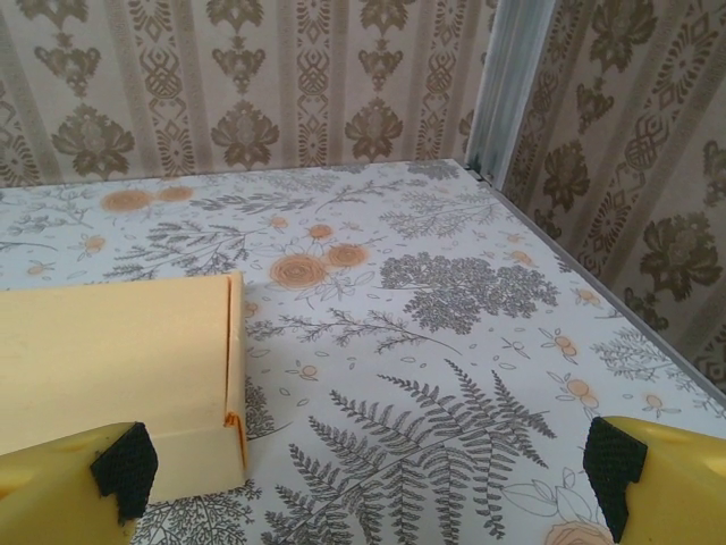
In camera coordinates, the point at x=42, y=295 has a depth of 22.4 cm.
The camera is separated from the point at x=183, y=521 by 18.5 cm.
The point at x=404, y=195 appears at a camera distance of 43.1 cm.
The distance between the lens and the point at x=268, y=319 is 28.4 cm.
As the crow flies, the point at x=42, y=295 to the point at x=183, y=521 is 13.4 cm.
The distance separating the point at x=651, y=408 and the point at x=268, y=319 is roughly 23.3 cm.
